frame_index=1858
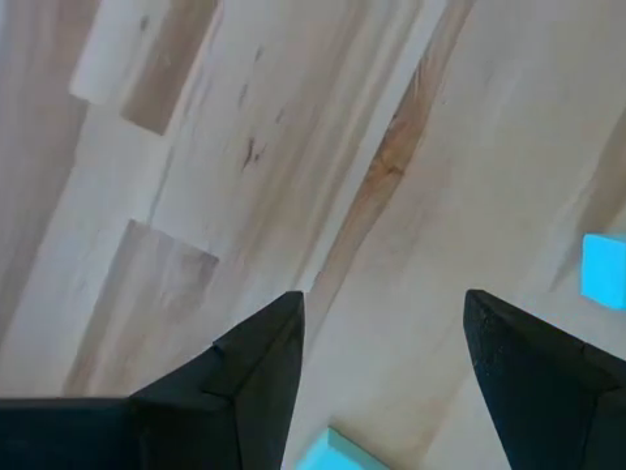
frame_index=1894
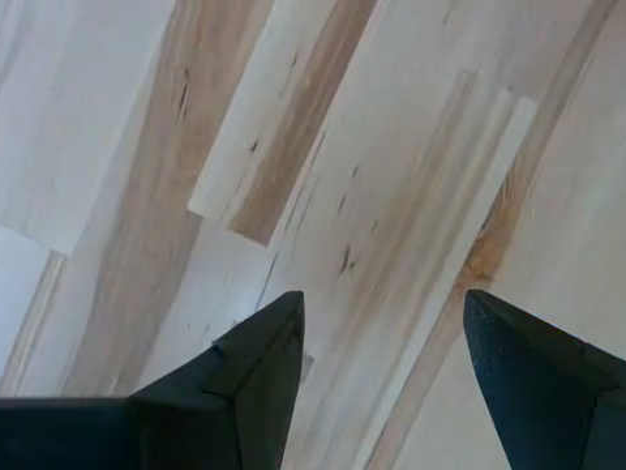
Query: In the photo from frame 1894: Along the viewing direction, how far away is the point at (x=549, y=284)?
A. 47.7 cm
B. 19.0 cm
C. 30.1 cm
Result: B.
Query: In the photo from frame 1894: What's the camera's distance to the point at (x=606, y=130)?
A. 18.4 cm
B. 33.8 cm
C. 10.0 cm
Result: A.
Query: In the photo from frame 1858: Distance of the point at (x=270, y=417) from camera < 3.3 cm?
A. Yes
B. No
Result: B.
